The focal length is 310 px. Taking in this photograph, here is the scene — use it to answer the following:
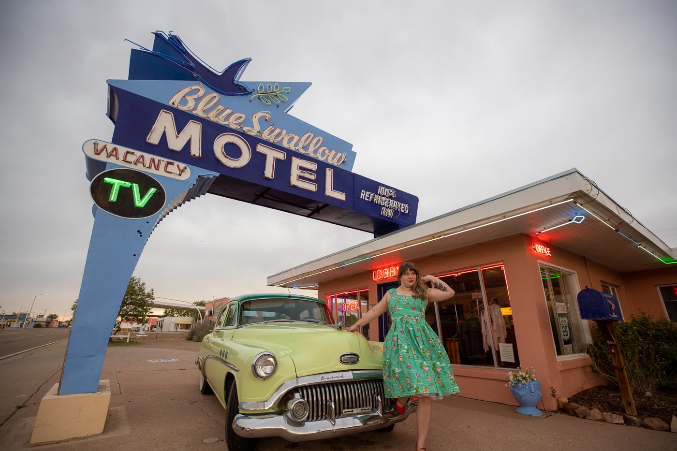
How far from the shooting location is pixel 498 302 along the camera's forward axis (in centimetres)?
638

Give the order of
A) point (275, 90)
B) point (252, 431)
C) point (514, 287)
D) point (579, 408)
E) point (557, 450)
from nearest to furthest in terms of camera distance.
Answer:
1. point (252, 431)
2. point (557, 450)
3. point (579, 408)
4. point (514, 287)
5. point (275, 90)

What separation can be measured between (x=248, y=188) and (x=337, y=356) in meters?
4.39

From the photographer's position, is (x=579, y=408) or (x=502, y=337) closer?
(x=579, y=408)

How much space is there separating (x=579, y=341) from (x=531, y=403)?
2.77 m

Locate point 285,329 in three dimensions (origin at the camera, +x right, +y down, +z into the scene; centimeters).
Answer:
(-58, 113, 334)

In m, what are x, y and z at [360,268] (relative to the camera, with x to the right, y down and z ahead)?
(0.64, 1.20, 8.66)

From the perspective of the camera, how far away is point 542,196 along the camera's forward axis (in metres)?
4.24

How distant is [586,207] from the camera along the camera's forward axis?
4480 mm

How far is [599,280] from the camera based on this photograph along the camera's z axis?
26.1 ft

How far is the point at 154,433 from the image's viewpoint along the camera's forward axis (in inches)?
138

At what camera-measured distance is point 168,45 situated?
640 cm

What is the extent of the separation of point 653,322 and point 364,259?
5.75 metres

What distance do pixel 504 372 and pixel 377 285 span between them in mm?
3846

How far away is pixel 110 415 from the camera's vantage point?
161 inches

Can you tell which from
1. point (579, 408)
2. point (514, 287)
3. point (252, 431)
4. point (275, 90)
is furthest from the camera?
point (275, 90)

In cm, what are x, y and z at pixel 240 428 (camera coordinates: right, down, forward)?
(-75, 155, 235)

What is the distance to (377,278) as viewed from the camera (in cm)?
863

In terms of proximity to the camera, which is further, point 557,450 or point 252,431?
point 557,450

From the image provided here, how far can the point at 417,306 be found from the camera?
2.98 meters

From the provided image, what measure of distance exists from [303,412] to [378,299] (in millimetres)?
6185

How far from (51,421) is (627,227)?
870cm

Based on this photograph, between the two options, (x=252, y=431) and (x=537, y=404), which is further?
(x=537, y=404)
